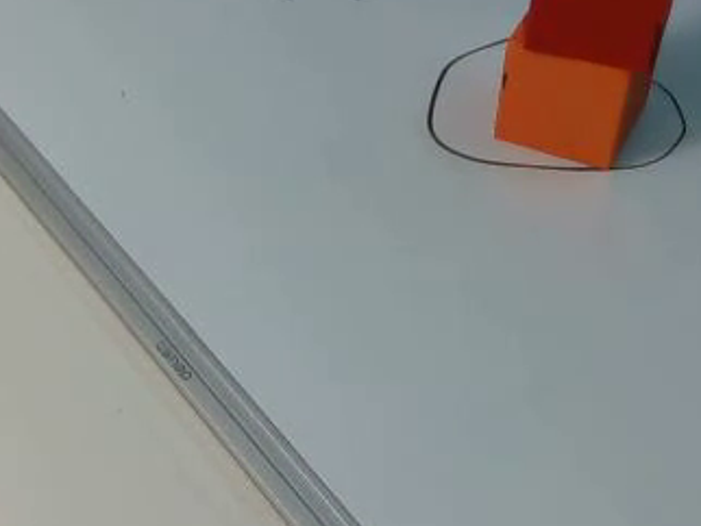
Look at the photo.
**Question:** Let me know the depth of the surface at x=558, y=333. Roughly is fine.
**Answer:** Approximately 50 centimeters.

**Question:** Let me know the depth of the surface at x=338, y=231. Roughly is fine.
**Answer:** Approximately 54 centimeters.

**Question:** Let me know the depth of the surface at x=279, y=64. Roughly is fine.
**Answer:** Approximately 61 centimeters.

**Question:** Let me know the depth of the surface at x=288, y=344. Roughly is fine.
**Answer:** Approximately 50 centimeters.

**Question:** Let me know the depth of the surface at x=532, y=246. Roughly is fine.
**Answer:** Approximately 54 centimeters.

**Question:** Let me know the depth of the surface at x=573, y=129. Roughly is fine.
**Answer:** Approximately 55 centimeters.

